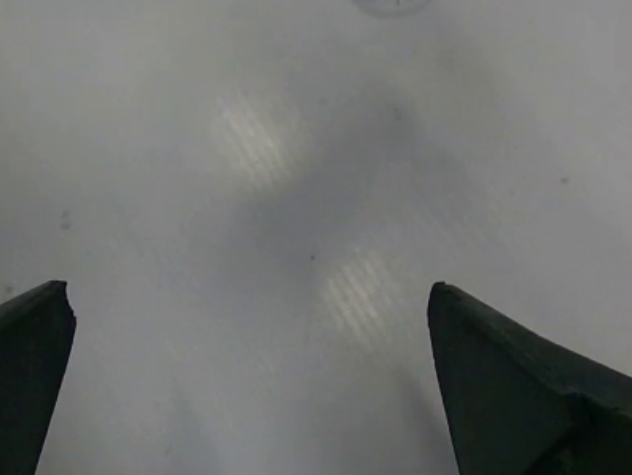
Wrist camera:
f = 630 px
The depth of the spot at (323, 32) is 29.6 centimetres.
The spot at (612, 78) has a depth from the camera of 28.3 centimetres.
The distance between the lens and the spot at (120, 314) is 27.1 centimetres.
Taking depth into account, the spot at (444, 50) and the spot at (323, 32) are 5.7 centimetres apart.
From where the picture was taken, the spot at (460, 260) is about 26.8 centimetres away.
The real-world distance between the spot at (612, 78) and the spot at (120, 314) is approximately 24.1 centimetres.
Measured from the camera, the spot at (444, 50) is 29.1 centimetres away.
